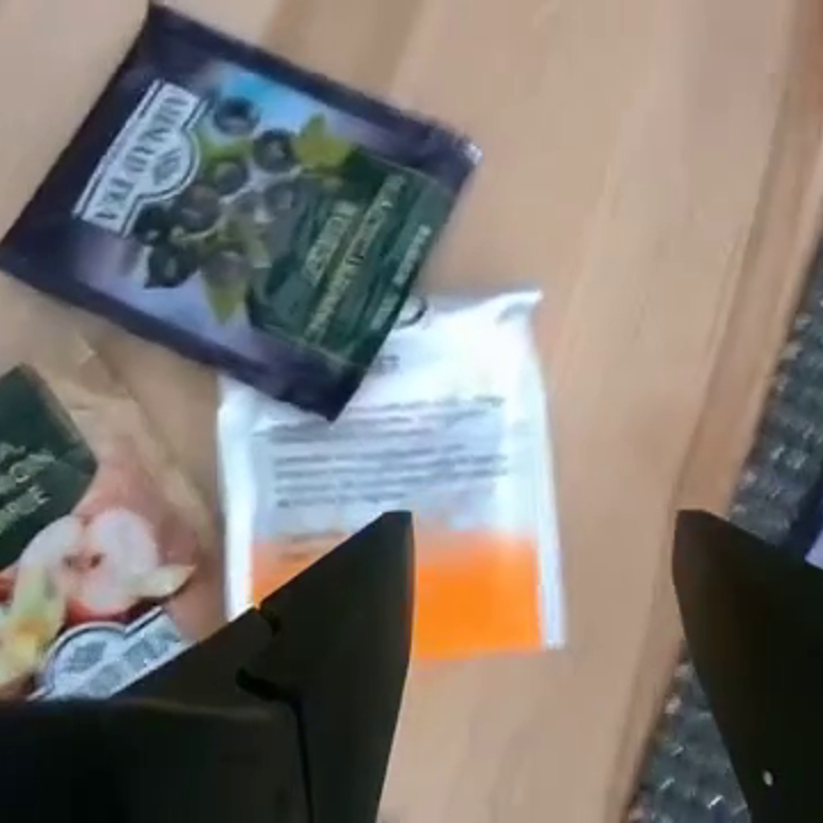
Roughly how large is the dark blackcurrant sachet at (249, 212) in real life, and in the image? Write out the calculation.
Real span ≈ 7.3 cm
Opposite edges: (78, 134), (411, 286)
Span in the image = √((411 − 78)² + (286 − 134)²) = 366 px
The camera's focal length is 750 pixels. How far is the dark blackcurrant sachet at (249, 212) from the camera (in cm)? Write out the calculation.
Depth = focal length × real span / span in the image = 750 × 7.3 / 366 = 15.0 cm
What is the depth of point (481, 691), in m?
0.15
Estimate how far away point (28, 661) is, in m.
0.14
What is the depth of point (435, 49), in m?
0.16
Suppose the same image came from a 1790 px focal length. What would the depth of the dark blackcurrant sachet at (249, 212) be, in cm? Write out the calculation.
Depth = focal length × real span / span in the image = 1790 × 7.3 / 366 = 35.7 cm
